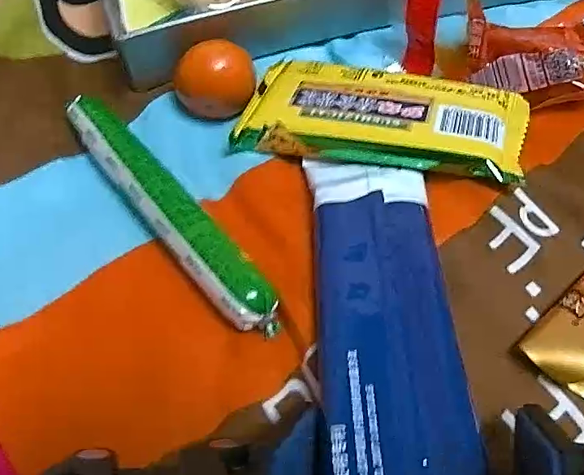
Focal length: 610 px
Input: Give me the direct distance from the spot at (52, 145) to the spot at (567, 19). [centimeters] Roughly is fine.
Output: 25 centimeters
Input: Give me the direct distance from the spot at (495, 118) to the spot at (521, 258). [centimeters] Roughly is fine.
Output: 6 centimeters
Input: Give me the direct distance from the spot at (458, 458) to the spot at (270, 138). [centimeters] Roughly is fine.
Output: 13 centimeters
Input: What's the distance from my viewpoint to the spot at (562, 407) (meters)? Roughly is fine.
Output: 0.16 meters
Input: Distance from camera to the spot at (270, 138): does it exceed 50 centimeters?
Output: no
